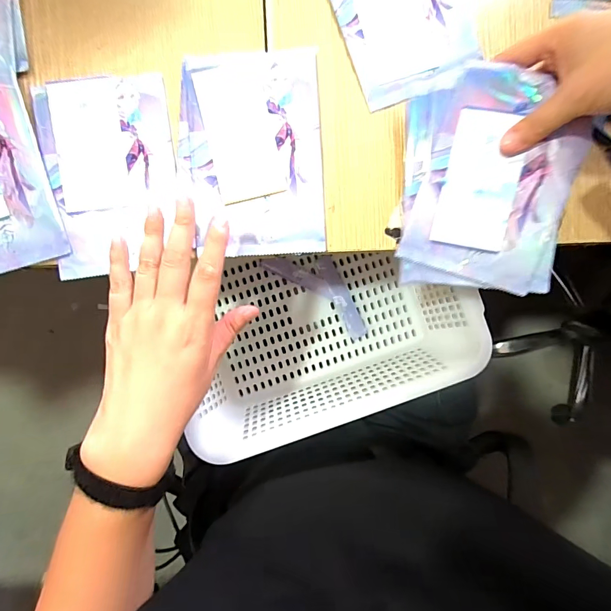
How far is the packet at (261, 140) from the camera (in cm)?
34.7
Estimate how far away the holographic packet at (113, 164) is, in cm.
34.7
